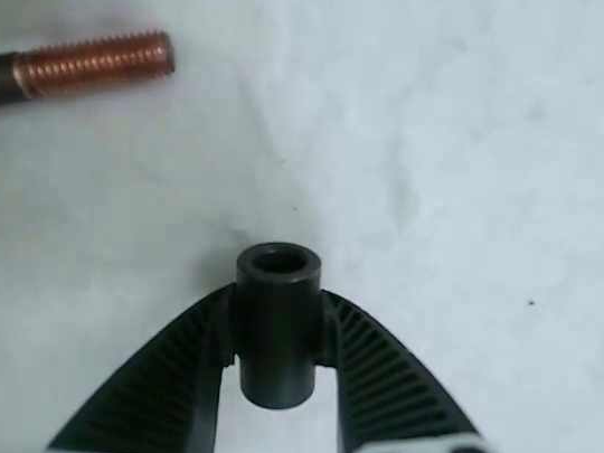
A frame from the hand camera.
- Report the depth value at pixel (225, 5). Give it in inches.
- That's 4.4 in.
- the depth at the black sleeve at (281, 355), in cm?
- Around 11.6 cm.
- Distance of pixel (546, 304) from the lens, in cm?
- 13.7 cm or so.
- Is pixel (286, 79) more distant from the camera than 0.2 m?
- No
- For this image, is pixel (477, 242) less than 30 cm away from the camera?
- Yes
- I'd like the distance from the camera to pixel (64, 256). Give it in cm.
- Around 12.7 cm.
